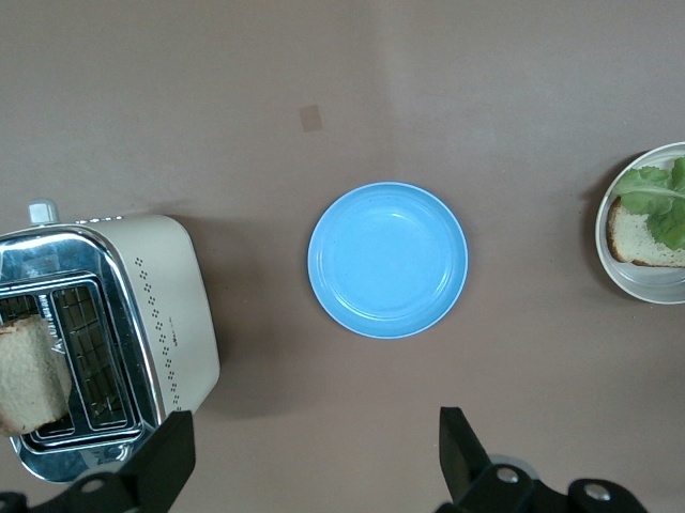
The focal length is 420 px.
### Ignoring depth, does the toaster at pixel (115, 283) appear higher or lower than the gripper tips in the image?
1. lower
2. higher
2

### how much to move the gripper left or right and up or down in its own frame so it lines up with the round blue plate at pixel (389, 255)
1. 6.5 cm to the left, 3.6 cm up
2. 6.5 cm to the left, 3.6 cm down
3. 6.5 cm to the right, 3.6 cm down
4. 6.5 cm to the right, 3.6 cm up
4

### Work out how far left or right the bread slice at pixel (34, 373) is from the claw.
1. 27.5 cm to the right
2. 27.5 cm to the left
2

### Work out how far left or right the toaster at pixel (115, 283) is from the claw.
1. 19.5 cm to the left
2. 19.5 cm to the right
1

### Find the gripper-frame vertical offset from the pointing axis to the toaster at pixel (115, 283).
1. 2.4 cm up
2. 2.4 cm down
1

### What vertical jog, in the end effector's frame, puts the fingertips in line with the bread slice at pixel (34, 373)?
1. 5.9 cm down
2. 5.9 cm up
1

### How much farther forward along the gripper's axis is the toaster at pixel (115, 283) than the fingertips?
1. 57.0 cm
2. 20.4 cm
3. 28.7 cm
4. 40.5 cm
2

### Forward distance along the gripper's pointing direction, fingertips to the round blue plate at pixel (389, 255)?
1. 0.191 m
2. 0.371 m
2

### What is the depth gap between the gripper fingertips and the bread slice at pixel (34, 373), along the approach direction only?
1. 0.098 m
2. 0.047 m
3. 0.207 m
3

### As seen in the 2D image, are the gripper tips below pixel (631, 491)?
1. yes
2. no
2

